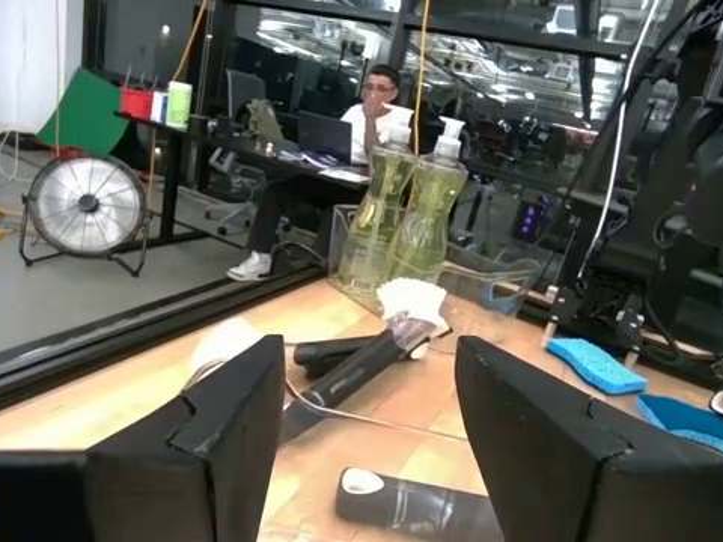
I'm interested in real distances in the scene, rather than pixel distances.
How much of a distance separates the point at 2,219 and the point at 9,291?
3.692ft

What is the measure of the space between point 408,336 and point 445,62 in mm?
3488

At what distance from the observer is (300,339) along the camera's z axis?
50.1cm

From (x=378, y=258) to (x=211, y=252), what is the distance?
114.85 inches

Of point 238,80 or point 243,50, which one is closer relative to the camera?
point 238,80

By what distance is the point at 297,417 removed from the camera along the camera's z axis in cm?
36.1

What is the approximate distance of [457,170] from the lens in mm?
619

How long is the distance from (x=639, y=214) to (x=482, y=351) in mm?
645

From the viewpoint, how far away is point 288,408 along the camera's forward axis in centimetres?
36.7

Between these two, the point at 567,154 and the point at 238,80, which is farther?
the point at 567,154

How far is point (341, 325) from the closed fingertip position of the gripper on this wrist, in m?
0.45

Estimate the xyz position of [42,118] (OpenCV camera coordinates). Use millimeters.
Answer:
(-3340, -1605, 4867)

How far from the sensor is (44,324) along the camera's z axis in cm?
203.1

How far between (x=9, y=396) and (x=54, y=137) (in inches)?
209.23

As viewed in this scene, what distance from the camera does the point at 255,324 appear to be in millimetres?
507

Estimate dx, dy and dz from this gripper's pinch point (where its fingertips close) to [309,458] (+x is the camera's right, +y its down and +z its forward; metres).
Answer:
(-0.040, 0.113, 0.234)

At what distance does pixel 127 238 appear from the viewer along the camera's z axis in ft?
9.04

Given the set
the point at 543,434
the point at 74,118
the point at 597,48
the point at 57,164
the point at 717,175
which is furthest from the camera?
the point at 74,118

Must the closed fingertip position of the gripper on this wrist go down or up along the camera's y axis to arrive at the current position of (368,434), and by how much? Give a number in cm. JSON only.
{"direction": "down", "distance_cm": 10.9}

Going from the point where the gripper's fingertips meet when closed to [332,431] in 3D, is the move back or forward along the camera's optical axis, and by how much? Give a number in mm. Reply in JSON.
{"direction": "forward", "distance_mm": 267}

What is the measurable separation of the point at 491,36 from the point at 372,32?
897 mm

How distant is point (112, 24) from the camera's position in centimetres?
483.7

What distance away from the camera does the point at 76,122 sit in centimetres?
442.3

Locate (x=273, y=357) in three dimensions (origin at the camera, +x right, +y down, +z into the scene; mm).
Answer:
(-17, 17, 92)

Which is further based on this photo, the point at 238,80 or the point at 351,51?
the point at 351,51

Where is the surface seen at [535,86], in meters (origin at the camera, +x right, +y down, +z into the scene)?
(1.165, -1.242, 3.367)

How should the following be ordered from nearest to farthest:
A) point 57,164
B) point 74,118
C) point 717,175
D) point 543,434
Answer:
point 543,434, point 717,175, point 57,164, point 74,118
